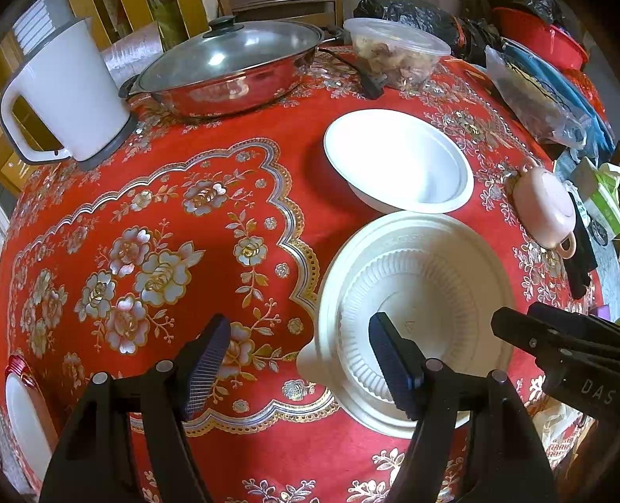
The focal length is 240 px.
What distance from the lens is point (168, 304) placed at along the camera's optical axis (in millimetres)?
177

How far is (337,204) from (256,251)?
0.267 ft

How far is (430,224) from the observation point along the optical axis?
0.499 feet

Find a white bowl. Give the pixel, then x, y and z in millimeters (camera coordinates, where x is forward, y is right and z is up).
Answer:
[397, 159], at (217, 87, 90)

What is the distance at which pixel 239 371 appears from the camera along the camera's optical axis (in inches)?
6.23

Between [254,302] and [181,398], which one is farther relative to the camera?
[254,302]

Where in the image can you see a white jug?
(66, 96)

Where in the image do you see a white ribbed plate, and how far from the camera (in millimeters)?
(417, 286), 177 millimeters

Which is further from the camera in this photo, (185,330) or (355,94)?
(355,94)

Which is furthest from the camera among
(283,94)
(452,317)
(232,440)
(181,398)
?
(283,94)

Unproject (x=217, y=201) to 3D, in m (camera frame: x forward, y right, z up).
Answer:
(0.216, -0.088, 0.047)

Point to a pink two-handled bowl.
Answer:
(543, 207)

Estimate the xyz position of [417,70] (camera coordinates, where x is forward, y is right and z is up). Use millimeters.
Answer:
(256, 160, 263)

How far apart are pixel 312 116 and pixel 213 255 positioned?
0.20 meters

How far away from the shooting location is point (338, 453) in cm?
13.3

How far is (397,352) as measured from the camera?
0.272 ft

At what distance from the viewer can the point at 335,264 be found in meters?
0.13

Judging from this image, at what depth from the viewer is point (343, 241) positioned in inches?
7.78

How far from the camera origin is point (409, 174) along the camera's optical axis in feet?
0.71

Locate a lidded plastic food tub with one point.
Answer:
[397, 49]

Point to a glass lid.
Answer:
[227, 69]

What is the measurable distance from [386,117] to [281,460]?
31.3cm

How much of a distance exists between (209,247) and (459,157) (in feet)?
0.78
